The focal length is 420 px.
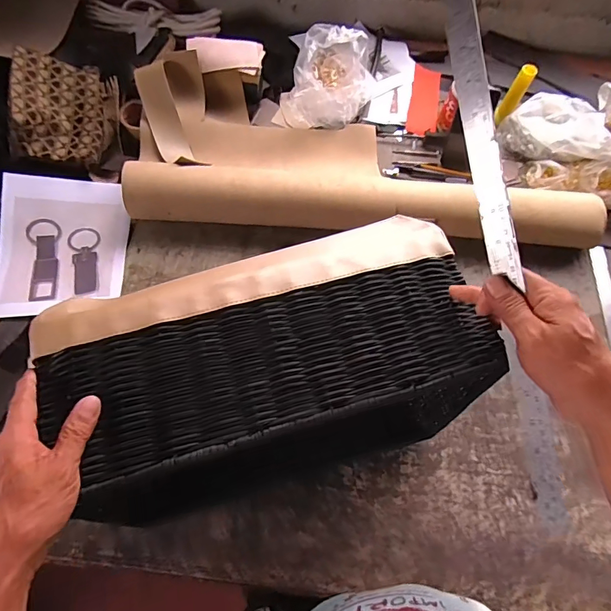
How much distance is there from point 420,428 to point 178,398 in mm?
409

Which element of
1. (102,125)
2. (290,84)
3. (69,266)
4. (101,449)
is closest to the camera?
(101,449)

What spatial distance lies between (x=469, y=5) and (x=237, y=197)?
0.513 metres

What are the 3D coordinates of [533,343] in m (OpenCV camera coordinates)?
(0.165, 0.028, 0.302)

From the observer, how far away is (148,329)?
14.67 inches

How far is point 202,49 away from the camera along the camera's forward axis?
0.887 m

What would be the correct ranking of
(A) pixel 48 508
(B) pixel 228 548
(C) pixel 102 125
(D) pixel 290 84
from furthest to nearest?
(D) pixel 290 84 → (C) pixel 102 125 → (B) pixel 228 548 → (A) pixel 48 508

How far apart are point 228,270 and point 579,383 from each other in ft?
0.991

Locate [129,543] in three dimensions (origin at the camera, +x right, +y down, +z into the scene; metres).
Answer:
(-0.234, 0.316, 0.556)

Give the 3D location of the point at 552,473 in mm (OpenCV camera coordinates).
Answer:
(209, 143, 354)

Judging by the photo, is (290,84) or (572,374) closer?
(572,374)

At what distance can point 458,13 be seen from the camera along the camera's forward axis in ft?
1.040

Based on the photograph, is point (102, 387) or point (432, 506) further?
point (432, 506)

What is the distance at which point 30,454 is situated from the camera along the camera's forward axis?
0.964ft

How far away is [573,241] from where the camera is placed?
0.814m

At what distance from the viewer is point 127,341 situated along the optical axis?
1.205ft

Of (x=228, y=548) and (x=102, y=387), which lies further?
(x=228, y=548)

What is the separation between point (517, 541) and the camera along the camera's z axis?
589 millimetres

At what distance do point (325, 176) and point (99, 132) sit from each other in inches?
19.18

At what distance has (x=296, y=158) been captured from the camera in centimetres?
88.3

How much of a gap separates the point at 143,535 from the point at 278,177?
0.601 m

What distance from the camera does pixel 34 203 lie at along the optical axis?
2.611ft

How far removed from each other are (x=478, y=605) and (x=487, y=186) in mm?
381
